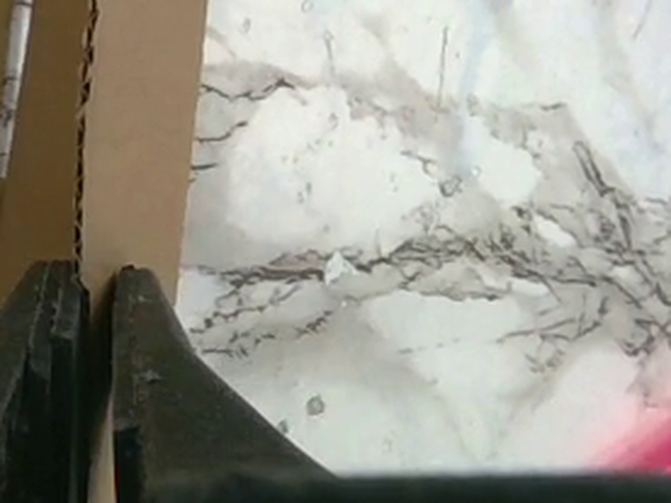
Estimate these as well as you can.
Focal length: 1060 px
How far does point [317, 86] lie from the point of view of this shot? ~27.6 centimetres
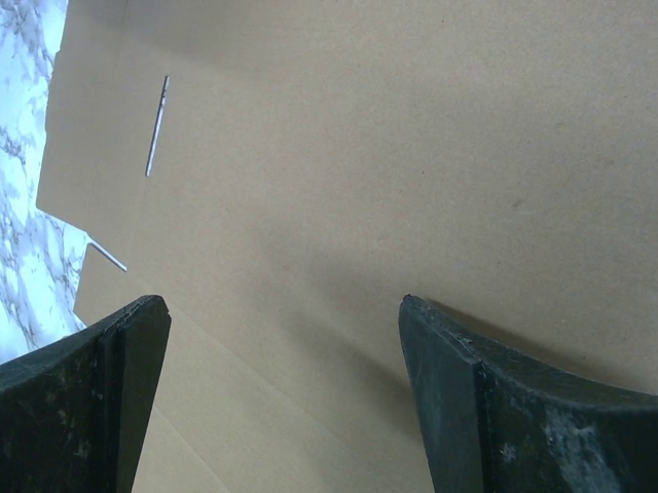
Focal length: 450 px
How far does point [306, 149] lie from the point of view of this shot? ~18.7 centimetres
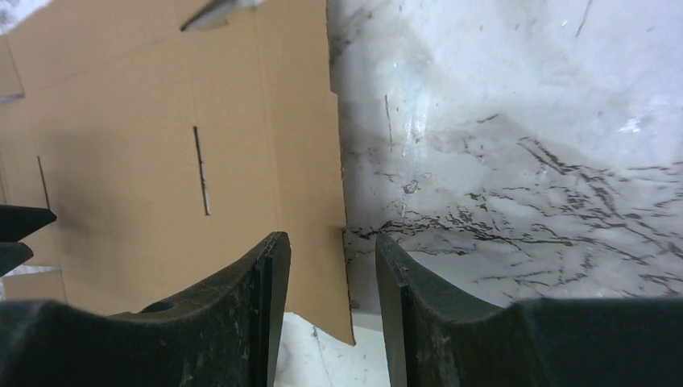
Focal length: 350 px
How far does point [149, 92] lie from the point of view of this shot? ~25.5 centimetres
